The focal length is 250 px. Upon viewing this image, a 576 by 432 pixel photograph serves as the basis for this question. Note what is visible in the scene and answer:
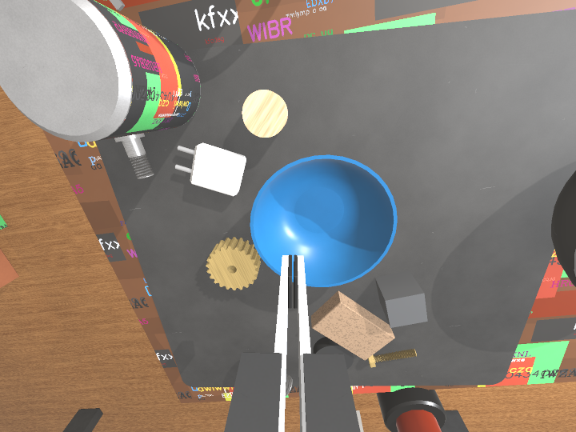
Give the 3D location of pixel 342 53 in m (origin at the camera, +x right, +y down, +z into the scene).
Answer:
(0.046, -0.138, 0.214)

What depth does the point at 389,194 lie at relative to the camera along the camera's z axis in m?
0.21

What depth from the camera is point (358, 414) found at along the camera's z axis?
1.66 meters

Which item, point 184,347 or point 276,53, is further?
point 184,347

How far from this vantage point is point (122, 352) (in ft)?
5.11

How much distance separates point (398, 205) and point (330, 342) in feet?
0.65

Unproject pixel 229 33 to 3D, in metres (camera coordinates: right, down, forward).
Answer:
(-0.049, -0.154, 0.213)

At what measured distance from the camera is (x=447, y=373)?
1.183 ft

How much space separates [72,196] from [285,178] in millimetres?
1348

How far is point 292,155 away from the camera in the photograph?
249 mm

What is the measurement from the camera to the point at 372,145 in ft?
0.80

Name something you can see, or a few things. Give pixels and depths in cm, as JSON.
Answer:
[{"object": "can", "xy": [92, 70], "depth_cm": 12.8}, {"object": "box", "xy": [351, 326], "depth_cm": 30.6}, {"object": "gear", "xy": [237, 258], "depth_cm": 27.3}, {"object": "bowl", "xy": [325, 219], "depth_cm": 27.1}, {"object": "charger", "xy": [215, 168], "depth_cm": 24.0}, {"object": "bolt", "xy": [137, 154], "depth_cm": 23.7}]

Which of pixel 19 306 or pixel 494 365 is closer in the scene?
pixel 494 365

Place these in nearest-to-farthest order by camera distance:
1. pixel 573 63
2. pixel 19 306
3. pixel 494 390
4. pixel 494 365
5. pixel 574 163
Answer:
pixel 573 63, pixel 574 163, pixel 494 365, pixel 19 306, pixel 494 390

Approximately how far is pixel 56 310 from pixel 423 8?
2018 mm

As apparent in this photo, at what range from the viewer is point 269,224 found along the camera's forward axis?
0.26 m

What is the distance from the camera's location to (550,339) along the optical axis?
12.99 inches

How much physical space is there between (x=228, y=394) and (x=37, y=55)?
45.9 centimetres
